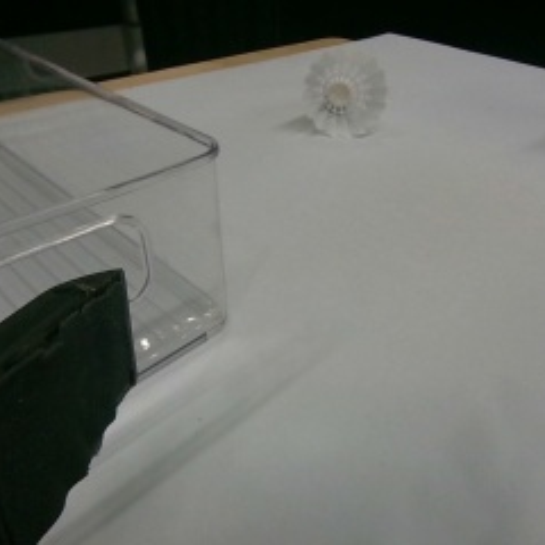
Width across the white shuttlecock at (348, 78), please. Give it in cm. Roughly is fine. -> 6 centimeters.
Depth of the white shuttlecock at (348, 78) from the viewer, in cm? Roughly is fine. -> 37 centimeters.
